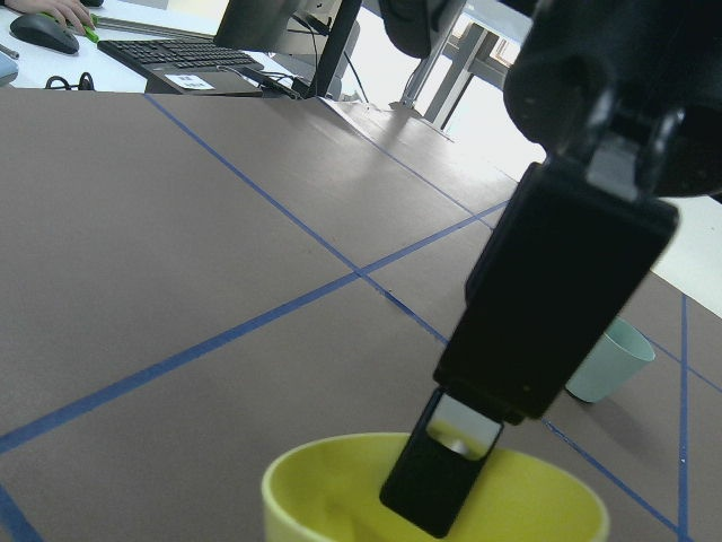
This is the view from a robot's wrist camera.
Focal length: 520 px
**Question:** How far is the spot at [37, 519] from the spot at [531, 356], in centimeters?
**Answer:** About 27.0 cm, straight-line.

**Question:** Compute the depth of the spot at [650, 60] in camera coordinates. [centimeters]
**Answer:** 11.8 cm.

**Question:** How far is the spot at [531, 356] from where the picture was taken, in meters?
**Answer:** The depth is 0.116 m.

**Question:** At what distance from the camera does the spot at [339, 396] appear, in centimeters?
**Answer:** Around 42.7 cm.

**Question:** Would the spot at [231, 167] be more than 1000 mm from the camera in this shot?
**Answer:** nope

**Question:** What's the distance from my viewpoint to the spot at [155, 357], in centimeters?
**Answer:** 37.5 cm.

